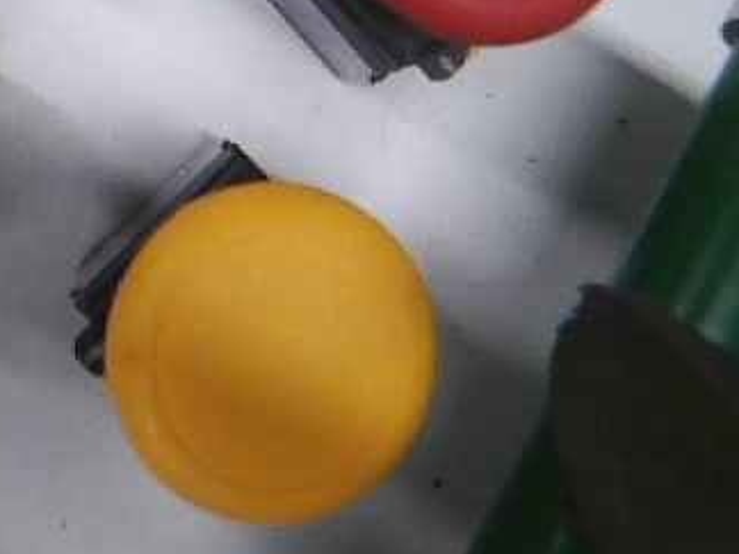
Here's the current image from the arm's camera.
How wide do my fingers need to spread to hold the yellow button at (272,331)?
3.8 cm.

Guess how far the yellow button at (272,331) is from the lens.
12.7 cm.

